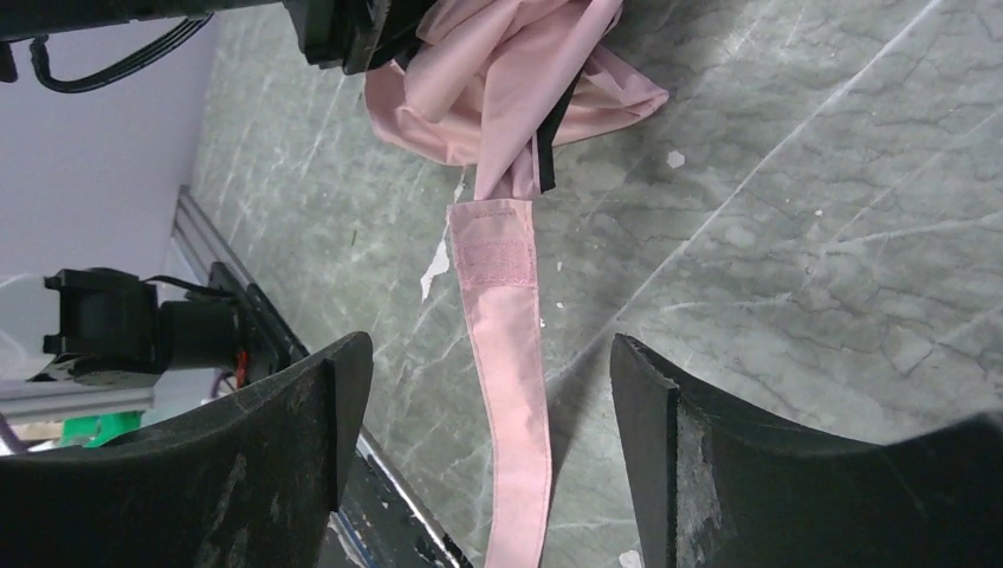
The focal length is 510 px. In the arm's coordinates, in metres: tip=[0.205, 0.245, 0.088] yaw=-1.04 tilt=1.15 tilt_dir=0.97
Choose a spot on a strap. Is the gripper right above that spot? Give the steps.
Strap: pixel (509, 343)
Where the gripper would land: (635, 342)
Error right in the picture ≈ -0.033 m
Error up in the picture ≈ 0.000 m
Picture right, in the arm's axes = (cos(yaw), sin(yaw)) = (cos(-1.04), sin(-1.04)) = (0.506, -0.862)
Picture up, in the arm's axes = (-sin(yaw), cos(yaw)) = (0.862, 0.506)
Move = error right × picture right + error up × picture up = -0.033 × (0.506, -0.862) + 0.000 × (0.862, 0.506) = (-0.017, 0.028) m
Goal = tip + move = (0.205, 0.245) + (-0.017, 0.028) = (0.188, 0.273) m
Length of the move = √((-0.017)² + 0.028²) = 0.033 m
Lined up (within 0.02 m)? 0.033 ≥ 0.02, so no
